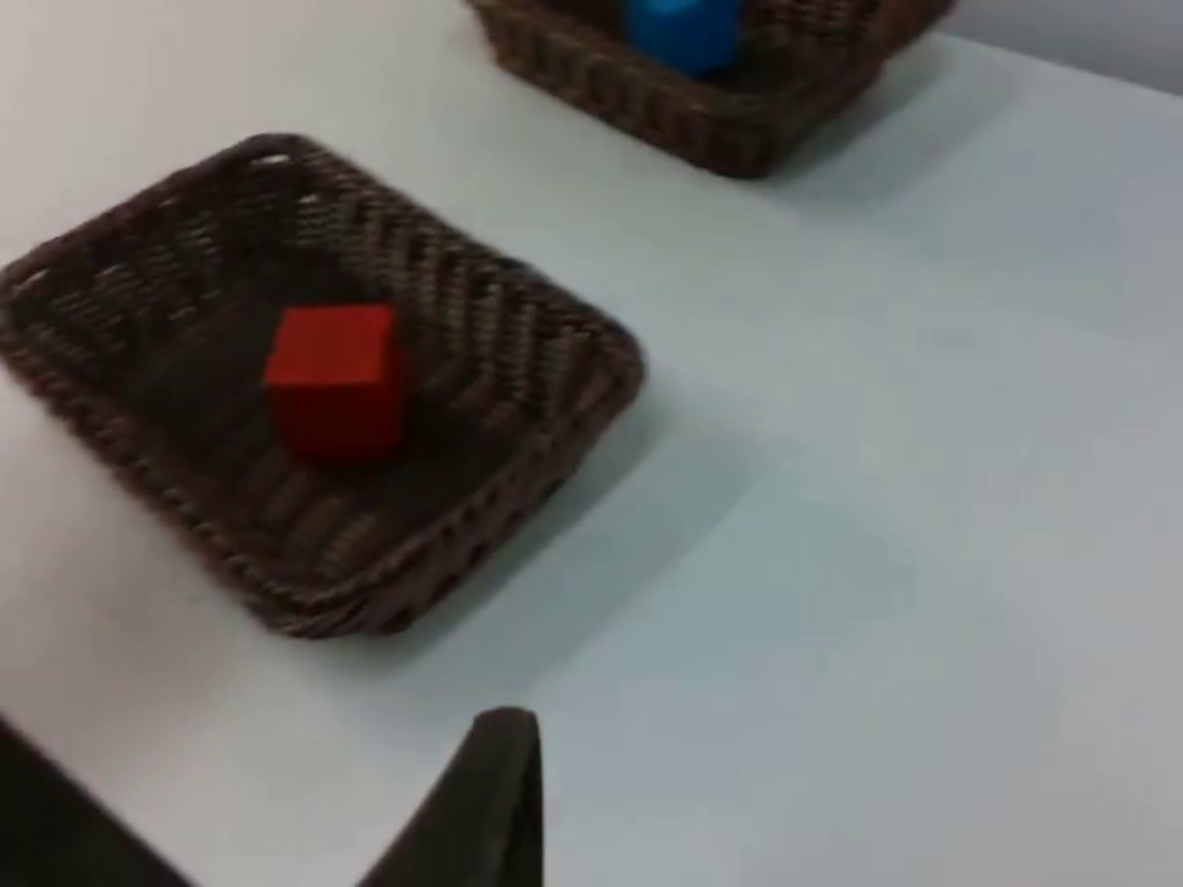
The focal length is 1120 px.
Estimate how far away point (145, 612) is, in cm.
48.2
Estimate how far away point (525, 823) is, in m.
0.09
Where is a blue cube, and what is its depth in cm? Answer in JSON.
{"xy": [682, 30], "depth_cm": 66.9}
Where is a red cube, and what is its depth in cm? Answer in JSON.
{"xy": [335, 379], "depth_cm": 48.0}
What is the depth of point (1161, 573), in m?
0.46
